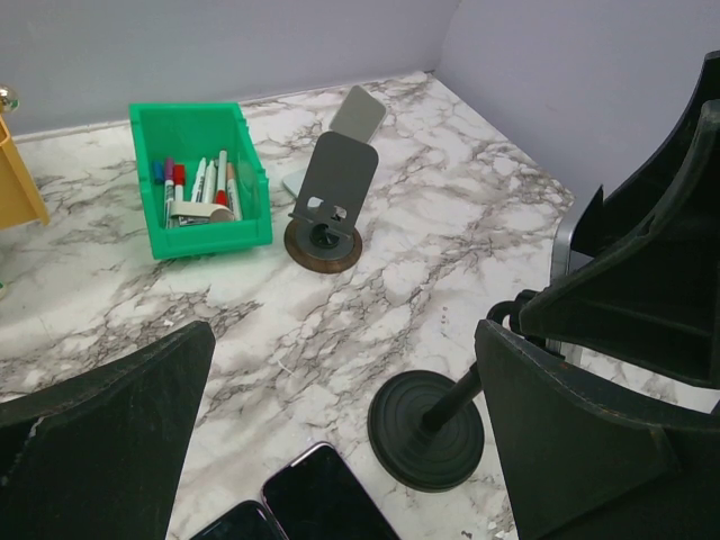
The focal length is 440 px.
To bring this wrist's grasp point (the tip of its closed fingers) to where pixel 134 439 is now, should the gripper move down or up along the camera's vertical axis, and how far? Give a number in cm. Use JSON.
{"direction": "down", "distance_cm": 1.8}

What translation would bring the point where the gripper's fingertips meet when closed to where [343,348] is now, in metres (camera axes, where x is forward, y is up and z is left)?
(0.302, -0.055, 0.014)

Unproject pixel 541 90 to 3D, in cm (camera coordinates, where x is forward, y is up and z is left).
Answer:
(74.2, 31.4, -30.2)

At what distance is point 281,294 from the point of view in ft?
1.550

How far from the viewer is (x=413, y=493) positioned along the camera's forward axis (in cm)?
38.1

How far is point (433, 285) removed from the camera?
533 millimetres

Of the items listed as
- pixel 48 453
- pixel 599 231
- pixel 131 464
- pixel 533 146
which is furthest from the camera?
pixel 533 146

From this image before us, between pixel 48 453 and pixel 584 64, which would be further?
pixel 584 64

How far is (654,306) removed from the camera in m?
0.171

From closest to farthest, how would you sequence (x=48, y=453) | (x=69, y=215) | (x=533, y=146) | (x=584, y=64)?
(x=48, y=453) < (x=69, y=215) < (x=584, y=64) < (x=533, y=146)

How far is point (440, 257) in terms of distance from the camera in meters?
0.566

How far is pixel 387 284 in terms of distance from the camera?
1.696ft

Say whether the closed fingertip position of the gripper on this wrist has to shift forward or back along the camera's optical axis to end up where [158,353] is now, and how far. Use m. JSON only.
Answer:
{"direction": "back", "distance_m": 0.039}

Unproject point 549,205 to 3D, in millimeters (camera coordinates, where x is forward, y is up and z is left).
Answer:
(694, 111, -294)

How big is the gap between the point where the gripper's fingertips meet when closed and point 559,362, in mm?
70

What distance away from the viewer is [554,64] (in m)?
0.710

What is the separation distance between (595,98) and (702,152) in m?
0.653

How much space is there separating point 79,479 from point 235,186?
0.490 metres

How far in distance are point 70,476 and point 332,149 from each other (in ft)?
1.351

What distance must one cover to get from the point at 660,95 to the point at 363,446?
62.2 centimetres

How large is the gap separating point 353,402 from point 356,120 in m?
0.332

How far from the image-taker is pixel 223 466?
0.358 metres

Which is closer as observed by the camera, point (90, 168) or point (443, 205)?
point (90, 168)

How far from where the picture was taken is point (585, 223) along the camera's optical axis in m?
0.211

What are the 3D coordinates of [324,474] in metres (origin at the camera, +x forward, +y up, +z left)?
(0.364, -0.164, 0.032)

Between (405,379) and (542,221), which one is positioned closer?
(405,379)

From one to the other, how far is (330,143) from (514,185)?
37.6 cm
